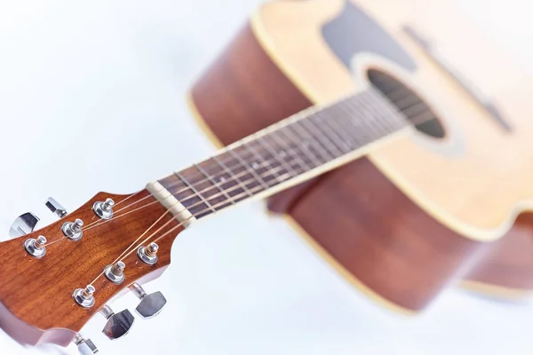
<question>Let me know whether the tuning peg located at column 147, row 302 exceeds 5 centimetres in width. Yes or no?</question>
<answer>No.</answer>
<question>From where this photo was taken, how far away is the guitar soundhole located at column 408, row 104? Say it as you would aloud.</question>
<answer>One hundred fifteen centimetres.</answer>
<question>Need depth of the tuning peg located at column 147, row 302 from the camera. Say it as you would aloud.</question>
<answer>Eighty centimetres.</answer>
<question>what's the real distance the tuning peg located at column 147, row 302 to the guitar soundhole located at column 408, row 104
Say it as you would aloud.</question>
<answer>Forty-five centimetres.</answer>
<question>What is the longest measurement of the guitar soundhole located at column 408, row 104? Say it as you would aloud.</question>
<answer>Ten centimetres.</answer>
